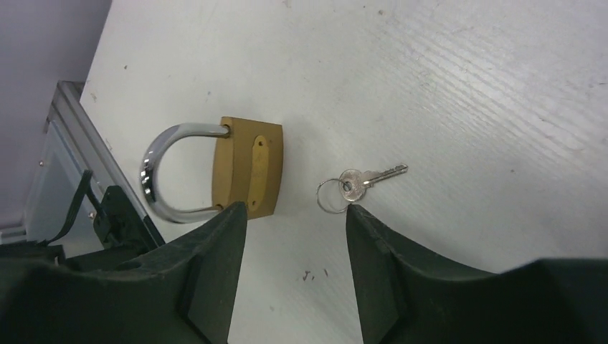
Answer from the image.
Projected onto the approach axis, the distance from the fingertips to the padlock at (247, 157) comes to 2.0 inches.
The side of the gripper that the padlock is on is the left.
The gap from the gripper tips to the silver key is around 2.4 inches.
